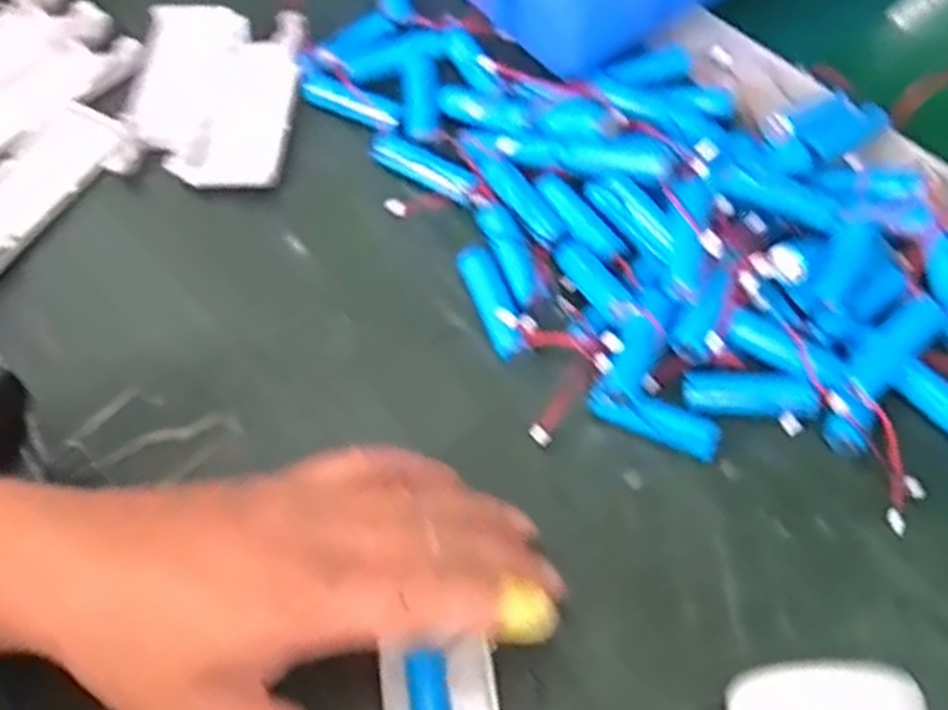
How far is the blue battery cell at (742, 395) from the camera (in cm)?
35.3
